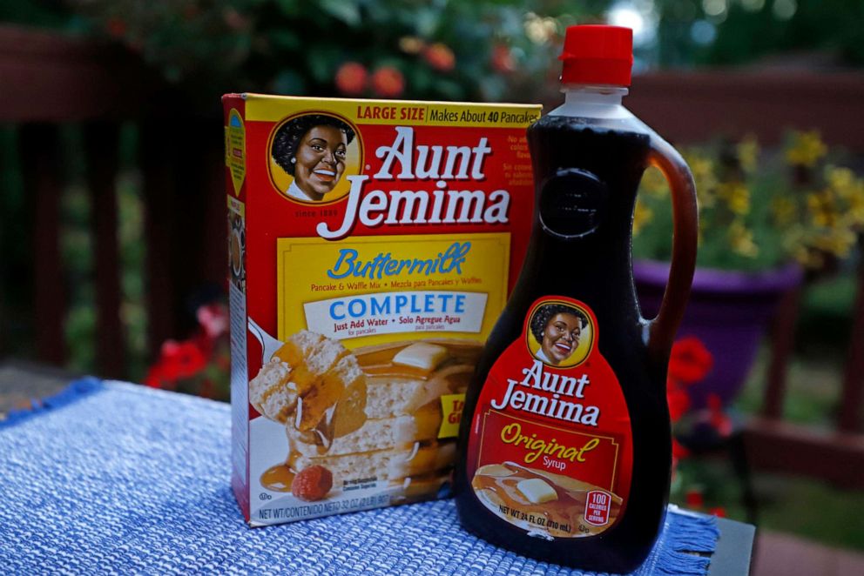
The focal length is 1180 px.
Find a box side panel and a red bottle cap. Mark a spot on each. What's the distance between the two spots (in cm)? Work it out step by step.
Box side panel: at (237, 295), depth ≈ 60.2 cm
Red bottle cap: at (597, 55), depth ≈ 55.2 cm
Gap in the image plane ≈ 21.0 cm
Depth gap = 60.2 - 55.2 = 5.0 cm
Distance = sqrt(gap in the image plane^2 + depth gap^2) = sqrt(21.0^2 + 5.0^2) = 21.6 cm
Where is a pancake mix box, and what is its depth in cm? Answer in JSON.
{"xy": [362, 289], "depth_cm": 60.6}
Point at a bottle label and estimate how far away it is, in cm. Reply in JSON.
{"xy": [552, 428], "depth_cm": 57.2}
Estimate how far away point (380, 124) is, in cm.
59.1
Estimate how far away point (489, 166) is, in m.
0.62
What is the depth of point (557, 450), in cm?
57.2
